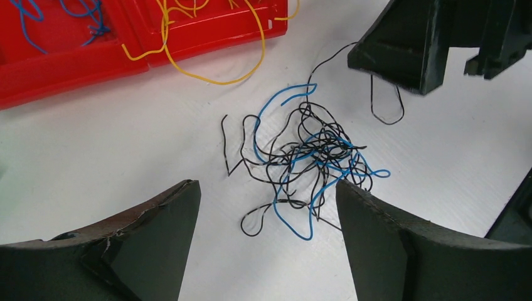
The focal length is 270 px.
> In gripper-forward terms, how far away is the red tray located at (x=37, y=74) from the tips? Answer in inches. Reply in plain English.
I'd say 3.4 inches.
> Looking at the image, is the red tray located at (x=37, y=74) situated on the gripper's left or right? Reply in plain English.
My answer: left.
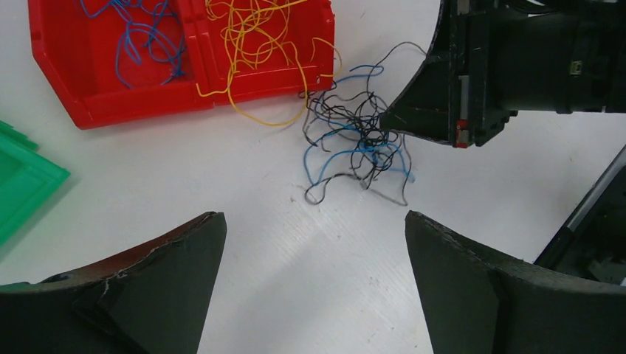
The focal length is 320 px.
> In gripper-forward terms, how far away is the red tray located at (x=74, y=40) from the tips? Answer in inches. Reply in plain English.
I'd say 8.1 inches.
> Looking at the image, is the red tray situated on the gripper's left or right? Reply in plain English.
My answer: left.
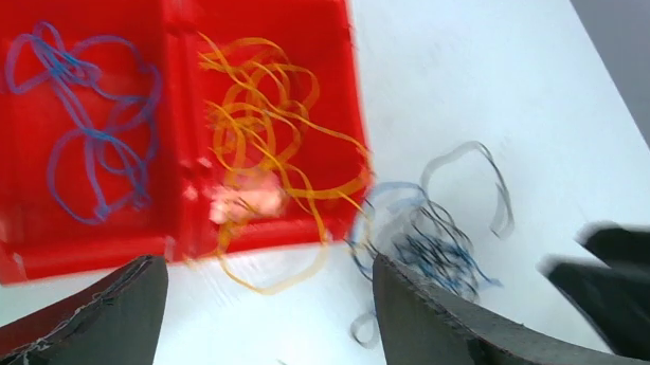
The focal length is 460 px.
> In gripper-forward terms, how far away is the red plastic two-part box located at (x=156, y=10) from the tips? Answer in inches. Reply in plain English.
I'd say 8.0 inches.
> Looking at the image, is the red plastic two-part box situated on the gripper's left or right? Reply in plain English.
My answer: left.
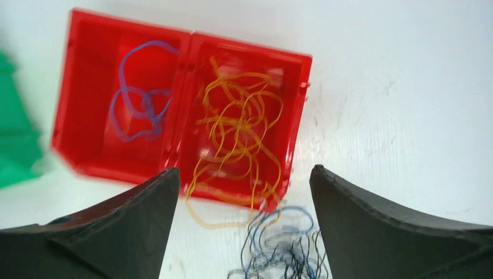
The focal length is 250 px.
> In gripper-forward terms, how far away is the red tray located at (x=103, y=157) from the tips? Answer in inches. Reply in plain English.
I'd say 3.9 inches.
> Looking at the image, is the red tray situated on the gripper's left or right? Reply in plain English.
My answer: left.
